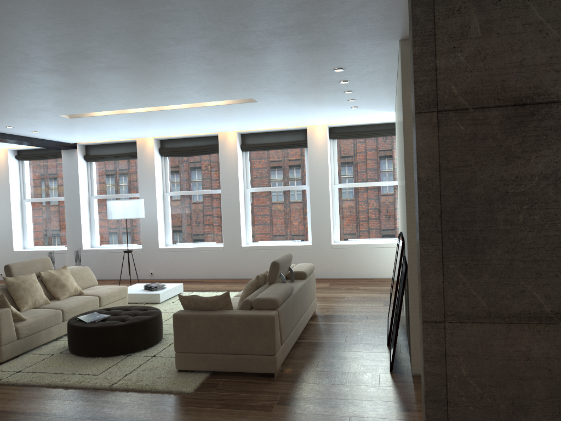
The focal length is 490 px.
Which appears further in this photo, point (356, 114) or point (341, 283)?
point (341, 283)

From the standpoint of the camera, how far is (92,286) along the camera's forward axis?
7.51m

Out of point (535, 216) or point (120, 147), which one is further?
point (120, 147)

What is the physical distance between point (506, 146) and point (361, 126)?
7494 millimetres

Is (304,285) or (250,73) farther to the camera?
(304,285)

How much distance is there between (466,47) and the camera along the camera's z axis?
2.27m

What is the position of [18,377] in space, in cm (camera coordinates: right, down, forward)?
(-254, 162, 471)

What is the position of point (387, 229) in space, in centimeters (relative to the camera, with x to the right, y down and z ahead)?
(211, 37, 961)

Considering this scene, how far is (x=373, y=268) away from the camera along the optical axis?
30.7 feet

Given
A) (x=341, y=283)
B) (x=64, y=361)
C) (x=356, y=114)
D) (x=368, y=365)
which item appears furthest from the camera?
(x=341, y=283)

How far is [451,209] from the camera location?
2309 mm

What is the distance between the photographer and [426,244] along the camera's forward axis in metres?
2.34

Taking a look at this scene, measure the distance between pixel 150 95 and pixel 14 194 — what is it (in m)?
6.90

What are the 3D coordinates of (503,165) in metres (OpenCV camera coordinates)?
(1.03, -0.21, 2.25)

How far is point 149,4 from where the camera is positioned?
329 cm

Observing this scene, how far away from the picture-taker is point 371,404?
3815 mm

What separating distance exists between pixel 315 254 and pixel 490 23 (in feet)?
24.8

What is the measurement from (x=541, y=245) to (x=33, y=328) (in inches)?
210

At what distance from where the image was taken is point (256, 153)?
10175 millimetres

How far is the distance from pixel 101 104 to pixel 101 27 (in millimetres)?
3036

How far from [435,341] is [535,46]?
56.7 inches

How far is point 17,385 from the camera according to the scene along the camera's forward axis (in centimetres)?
454

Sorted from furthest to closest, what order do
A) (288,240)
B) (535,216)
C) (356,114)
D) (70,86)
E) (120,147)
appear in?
(120,147)
(288,240)
(356,114)
(70,86)
(535,216)
